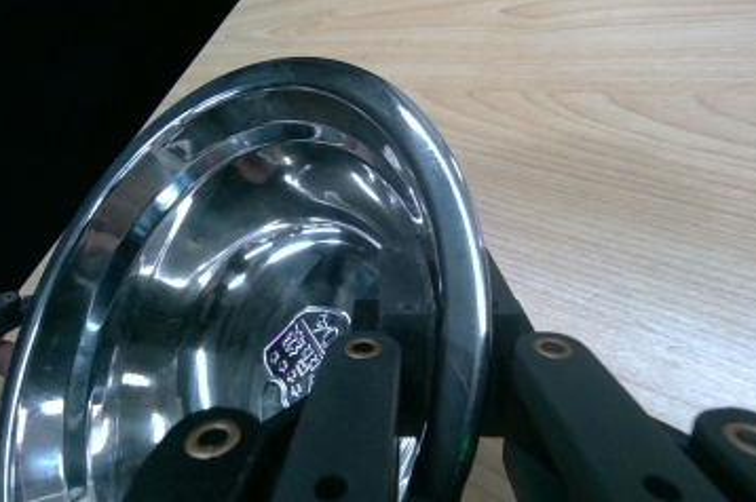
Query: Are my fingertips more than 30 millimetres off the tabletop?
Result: yes
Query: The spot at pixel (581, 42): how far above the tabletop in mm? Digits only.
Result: 0
